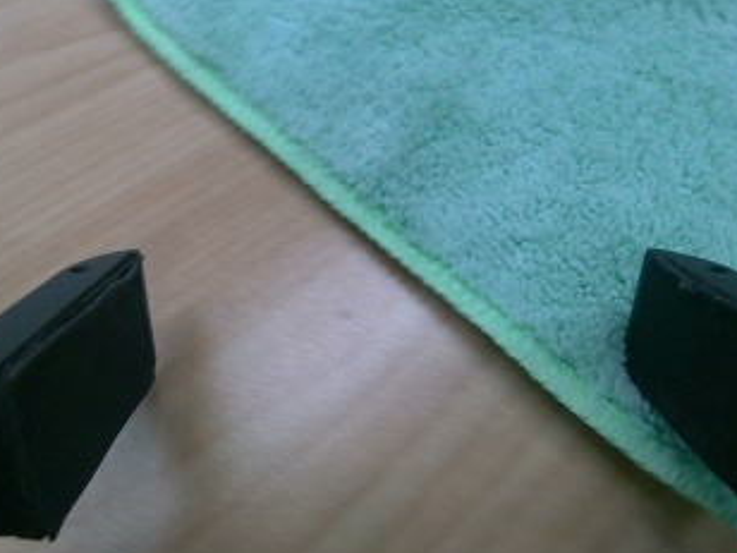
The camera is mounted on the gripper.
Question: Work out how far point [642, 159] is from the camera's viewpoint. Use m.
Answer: The depth is 0.105 m.

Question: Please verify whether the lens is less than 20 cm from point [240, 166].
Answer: Yes

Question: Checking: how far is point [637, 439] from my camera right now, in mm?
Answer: The depth is 93 mm.

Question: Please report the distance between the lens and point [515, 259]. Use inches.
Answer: Looks like 3.8 in.

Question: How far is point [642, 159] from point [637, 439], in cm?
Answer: They're about 5.4 cm apart.

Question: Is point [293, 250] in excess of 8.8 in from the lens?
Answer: No

